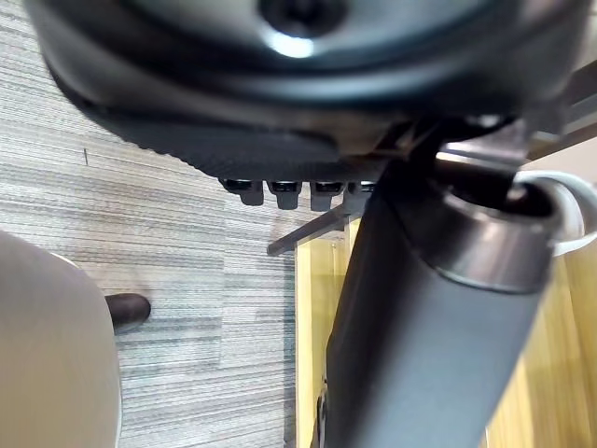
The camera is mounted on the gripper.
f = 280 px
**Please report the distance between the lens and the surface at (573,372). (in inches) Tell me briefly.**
Around 12.1 inches.

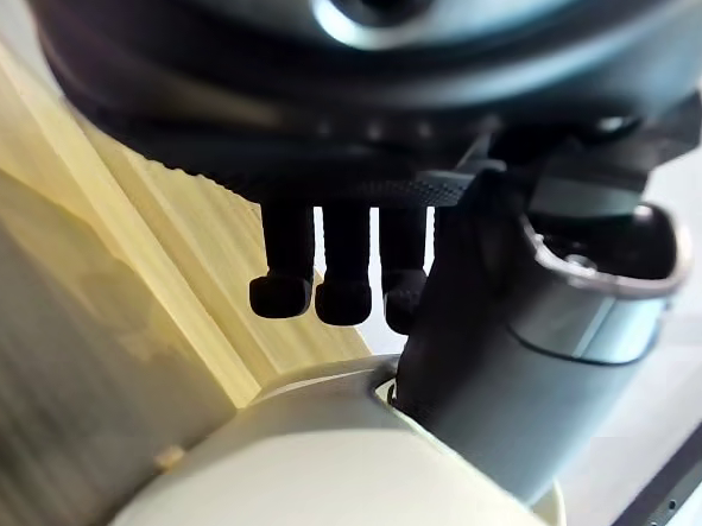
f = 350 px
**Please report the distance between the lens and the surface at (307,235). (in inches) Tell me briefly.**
Around 5.0 inches.

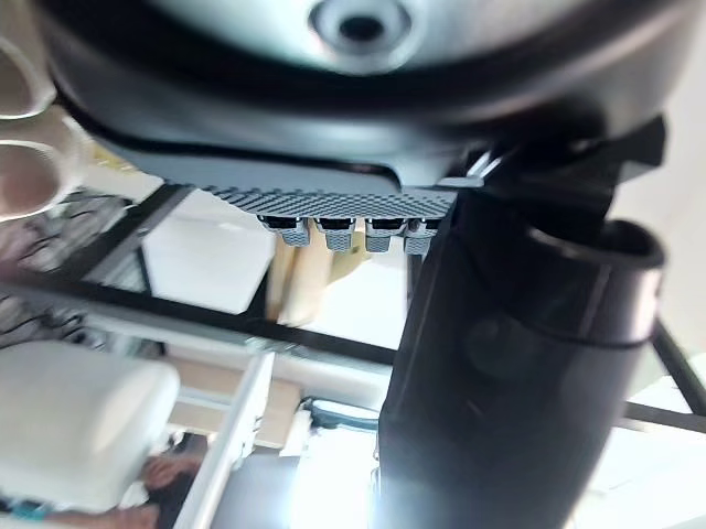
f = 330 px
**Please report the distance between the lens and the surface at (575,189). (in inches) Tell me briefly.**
Around 1.8 inches.

